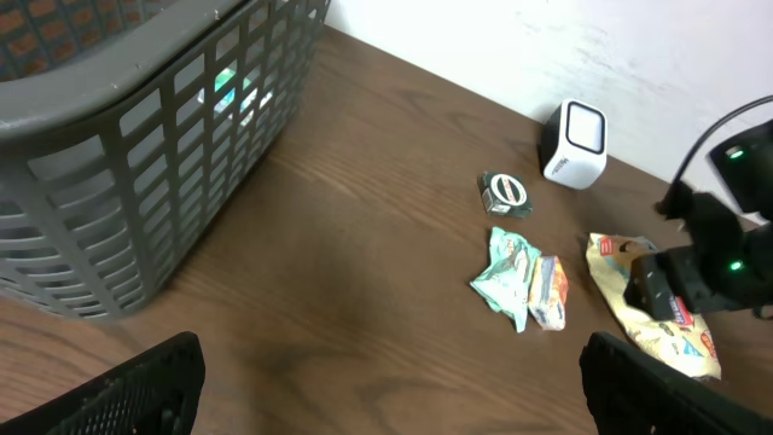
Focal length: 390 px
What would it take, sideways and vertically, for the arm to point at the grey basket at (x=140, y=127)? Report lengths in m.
0.113 m left, 0.031 m up.
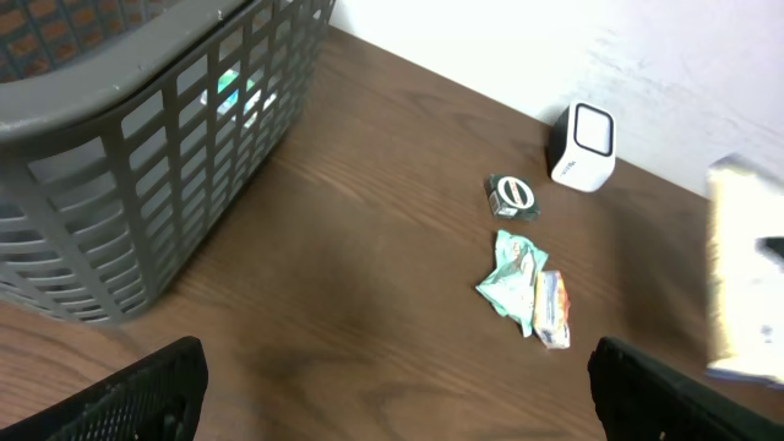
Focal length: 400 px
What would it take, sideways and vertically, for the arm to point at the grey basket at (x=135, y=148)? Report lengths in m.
0.118 m left, 0.023 m up.
